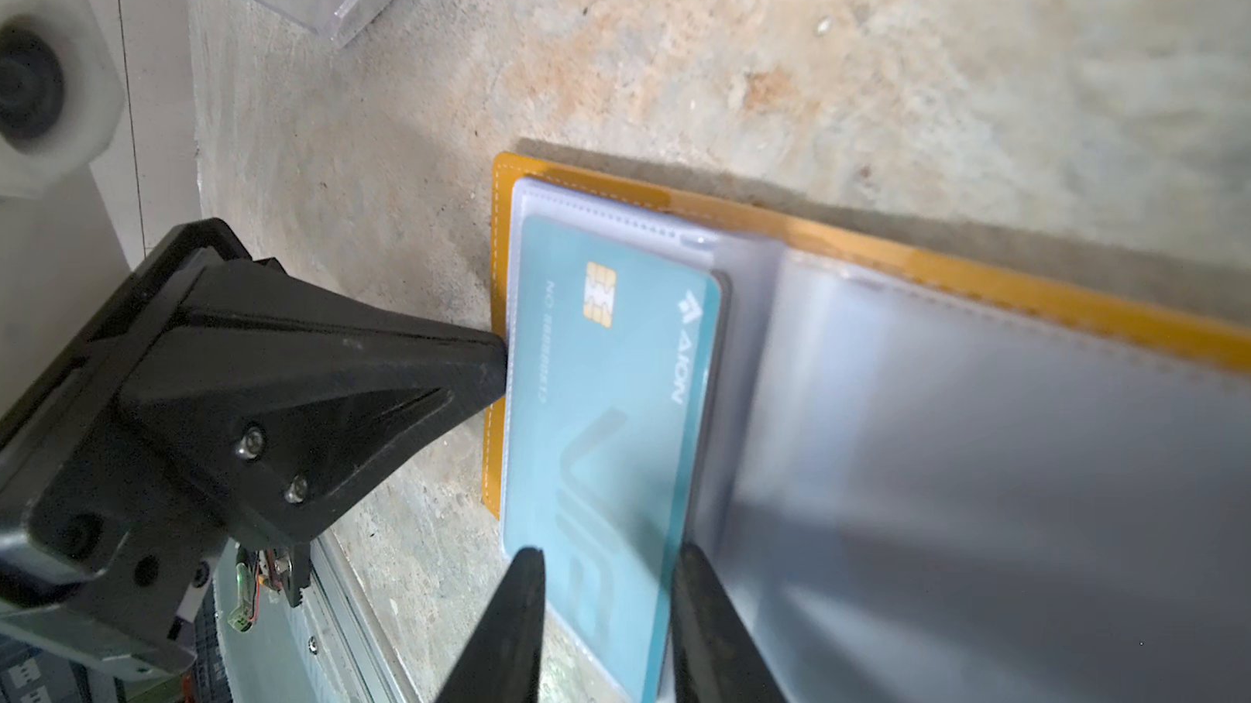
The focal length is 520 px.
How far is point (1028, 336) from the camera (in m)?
0.064
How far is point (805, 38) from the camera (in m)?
0.083
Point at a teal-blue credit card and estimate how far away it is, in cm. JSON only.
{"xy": [617, 312], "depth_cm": 10.0}
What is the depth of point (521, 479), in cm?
12.9
